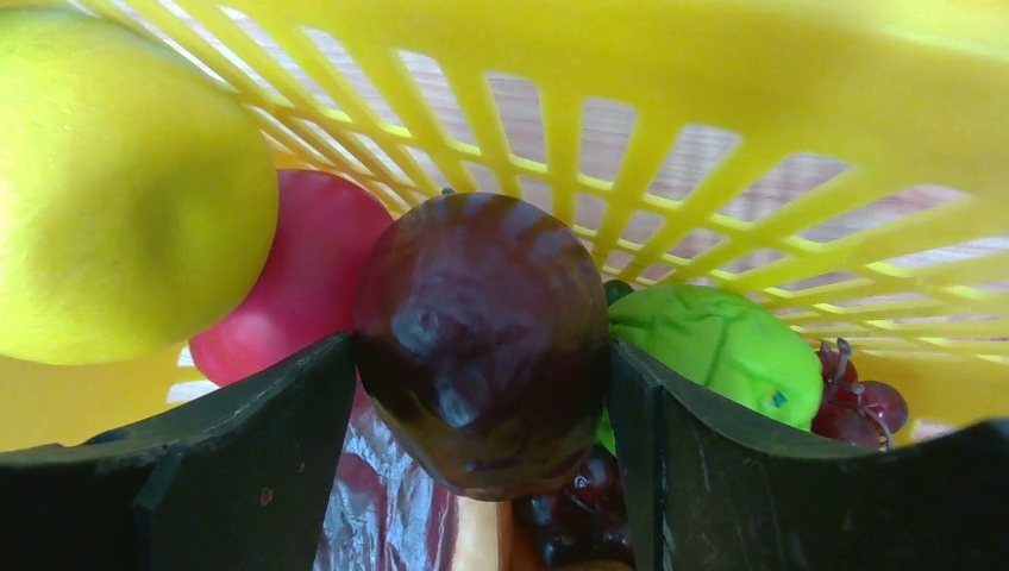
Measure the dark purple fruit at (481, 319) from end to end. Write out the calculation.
Actual span ~ 7.9 cm
Endpoints: (481, 193), (481, 499)
Span in pixels = 499 - 193 = 306 px
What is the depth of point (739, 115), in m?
0.069
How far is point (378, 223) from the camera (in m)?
0.168
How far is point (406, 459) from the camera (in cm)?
18.4
